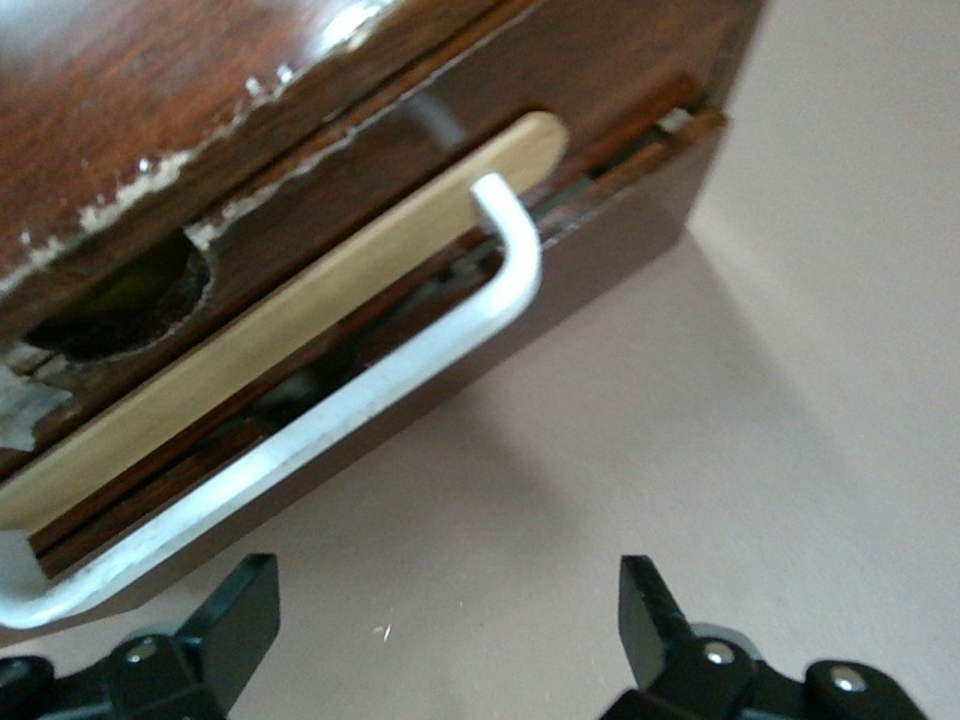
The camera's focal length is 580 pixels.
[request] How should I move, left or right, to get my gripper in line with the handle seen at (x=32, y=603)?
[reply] left
